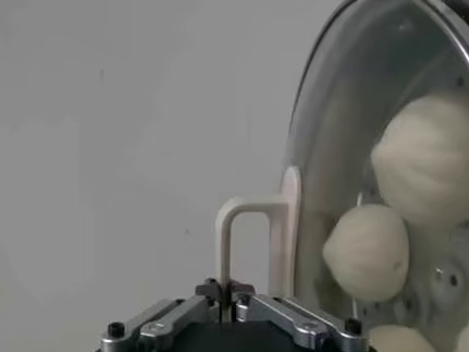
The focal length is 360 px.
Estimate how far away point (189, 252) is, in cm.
56.5
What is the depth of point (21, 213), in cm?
56.1
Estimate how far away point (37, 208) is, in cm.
55.8
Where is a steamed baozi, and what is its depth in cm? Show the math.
Location: (367, 245)
Opposite edges: (366, 205), (366, 300)
Span in the image = 300 − 205 = 95 px
True span ≈ 7.3 cm
Distance = focal length × true span / span in the image = 360 × 7.3 / 95 = 27.7 cm
